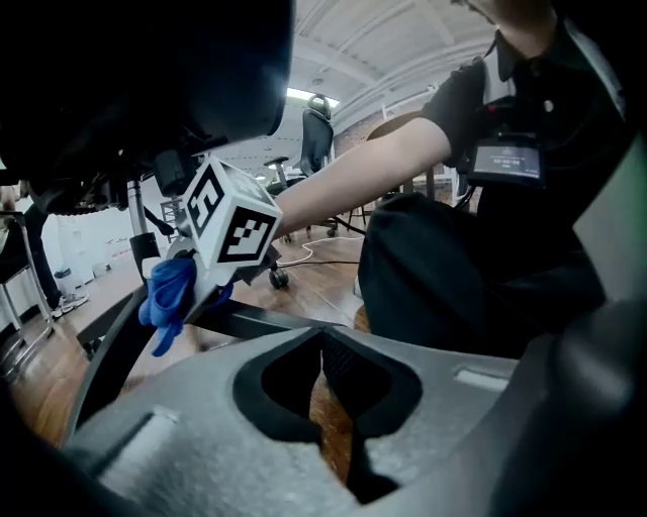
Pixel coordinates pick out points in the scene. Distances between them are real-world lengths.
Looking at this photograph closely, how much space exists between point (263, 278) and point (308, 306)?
0.274 metres

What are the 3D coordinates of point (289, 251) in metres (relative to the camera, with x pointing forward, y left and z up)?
(0.885, 0.198, 0.011)

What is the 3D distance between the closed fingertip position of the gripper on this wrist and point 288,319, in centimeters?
13.7

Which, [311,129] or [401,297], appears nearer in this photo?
[401,297]

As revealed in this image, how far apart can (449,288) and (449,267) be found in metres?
0.031

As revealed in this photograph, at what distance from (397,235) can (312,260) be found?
505mm

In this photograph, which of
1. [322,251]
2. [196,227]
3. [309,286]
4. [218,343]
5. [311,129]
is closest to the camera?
[196,227]

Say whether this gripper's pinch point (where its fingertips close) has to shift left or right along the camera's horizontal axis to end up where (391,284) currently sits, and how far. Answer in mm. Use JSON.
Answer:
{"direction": "right", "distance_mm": 104}

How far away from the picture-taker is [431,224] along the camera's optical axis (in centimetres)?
21.8

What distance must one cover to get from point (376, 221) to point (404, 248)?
94 millimetres

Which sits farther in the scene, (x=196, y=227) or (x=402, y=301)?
(x=402, y=301)

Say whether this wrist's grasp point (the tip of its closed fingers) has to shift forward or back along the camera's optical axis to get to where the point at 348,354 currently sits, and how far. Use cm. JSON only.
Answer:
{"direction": "back", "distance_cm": 3.4}

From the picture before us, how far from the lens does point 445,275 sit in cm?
17.5

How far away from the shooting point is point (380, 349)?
6.7cm

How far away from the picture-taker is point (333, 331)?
0.099m

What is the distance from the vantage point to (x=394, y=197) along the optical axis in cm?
28.7

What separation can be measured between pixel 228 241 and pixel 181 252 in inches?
4.09

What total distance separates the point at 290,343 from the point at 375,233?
259mm

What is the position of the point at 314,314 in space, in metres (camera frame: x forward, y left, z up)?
(0.352, 0.020, -0.147)

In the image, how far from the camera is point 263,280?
55.5cm

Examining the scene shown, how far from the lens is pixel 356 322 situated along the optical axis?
0.311 m

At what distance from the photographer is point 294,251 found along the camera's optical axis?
34.40 inches

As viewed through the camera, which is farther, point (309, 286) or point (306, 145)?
point (306, 145)

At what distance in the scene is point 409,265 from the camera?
213mm

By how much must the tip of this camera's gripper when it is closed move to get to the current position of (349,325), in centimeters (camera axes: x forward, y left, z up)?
(19.4, -4.7, -10.0)

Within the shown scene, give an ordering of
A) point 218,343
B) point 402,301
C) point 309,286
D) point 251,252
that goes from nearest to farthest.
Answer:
point 251,252
point 402,301
point 218,343
point 309,286

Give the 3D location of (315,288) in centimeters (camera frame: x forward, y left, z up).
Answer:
(46.8, 2.3, -10.8)
